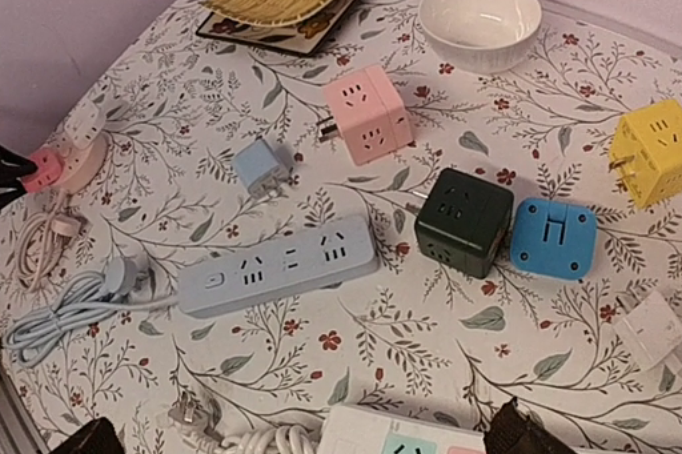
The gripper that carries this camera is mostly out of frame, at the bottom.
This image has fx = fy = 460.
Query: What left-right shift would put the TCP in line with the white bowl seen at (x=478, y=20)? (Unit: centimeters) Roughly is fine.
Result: right: 18cm
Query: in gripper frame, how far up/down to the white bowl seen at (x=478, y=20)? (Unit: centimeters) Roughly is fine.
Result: up: 9cm
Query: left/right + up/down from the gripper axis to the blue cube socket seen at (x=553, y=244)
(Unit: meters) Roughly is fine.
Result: right: 0.19m and down: 0.06m
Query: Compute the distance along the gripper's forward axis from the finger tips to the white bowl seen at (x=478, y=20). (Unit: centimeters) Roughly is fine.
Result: 39cm
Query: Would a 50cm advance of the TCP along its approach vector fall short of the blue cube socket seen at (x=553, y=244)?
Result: no
